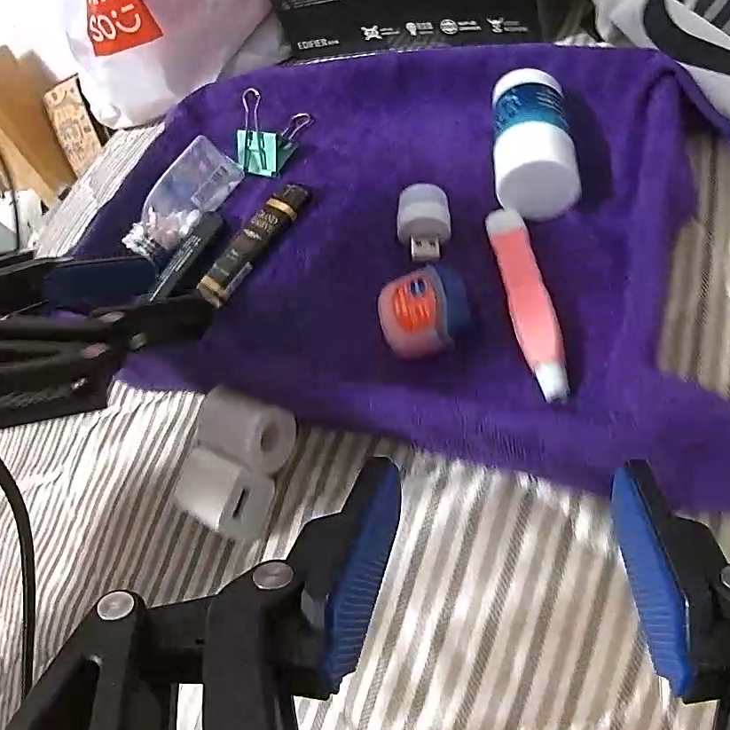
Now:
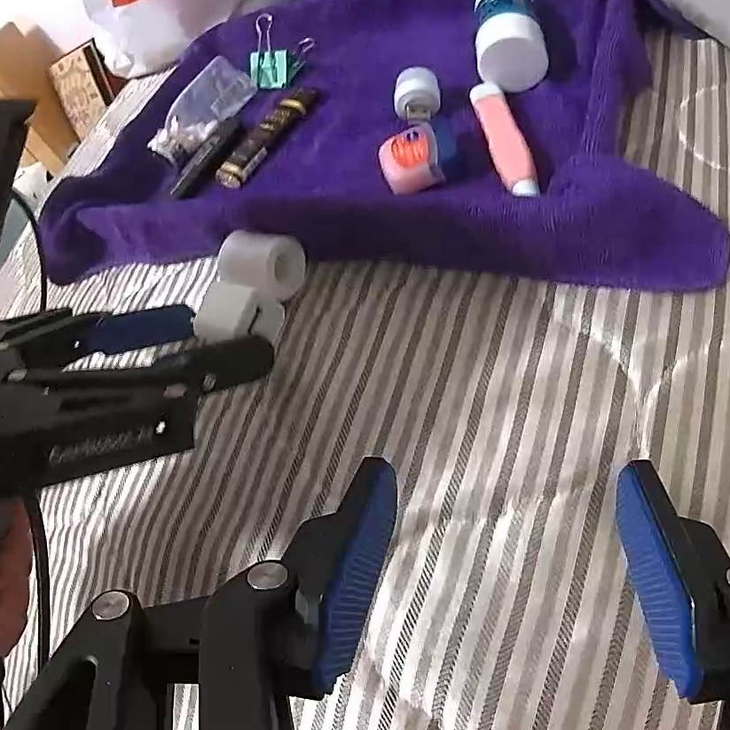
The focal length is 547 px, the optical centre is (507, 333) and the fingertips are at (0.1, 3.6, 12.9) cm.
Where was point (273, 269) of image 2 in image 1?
[259, 441]
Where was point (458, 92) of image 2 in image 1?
[471, 211]
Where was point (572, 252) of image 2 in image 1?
[604, 471]
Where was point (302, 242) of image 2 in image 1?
[292, 412]
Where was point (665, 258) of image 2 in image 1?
[710, 482]
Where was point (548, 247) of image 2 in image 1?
[578, 471]
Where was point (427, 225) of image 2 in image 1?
[438, 433]
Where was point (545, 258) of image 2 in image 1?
[573, 477]
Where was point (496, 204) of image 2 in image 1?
[518, 423]
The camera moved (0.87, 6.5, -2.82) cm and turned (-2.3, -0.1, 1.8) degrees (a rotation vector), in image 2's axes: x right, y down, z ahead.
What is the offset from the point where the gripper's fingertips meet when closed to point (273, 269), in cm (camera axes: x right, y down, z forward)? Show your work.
Same point in image 1: (259, 441)
Lens distortion: too large to triangulate
Estimated depth ~ 21.8 cm
Right of the camera ~ -10.0 cm
Down from the camera ~ -2.7 cm
From the fingertips = (right, down, depth) - fingertips = (-10.0, -2.7, 21.8) - (0.1, 3.6, 12.9) = (-10.1, -6.3, 8.9) cm
Between the fingers? no
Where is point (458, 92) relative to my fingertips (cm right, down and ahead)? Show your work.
Same point in image 1: (471, 211)
Lens distortion: too large to triangulate
Estimated depth ~ 27.6 cm
Right of the camera ~ -2.7 cm
Down from the camera ~ -13.1 cm
From the fingertips = (right, down, depth) - fingertips = (-2.7, -13.1, 27.6) - (0.1, 3.6, 12.9) = (-2.8, -16.7, 14.7) cm
Between the fingers? no
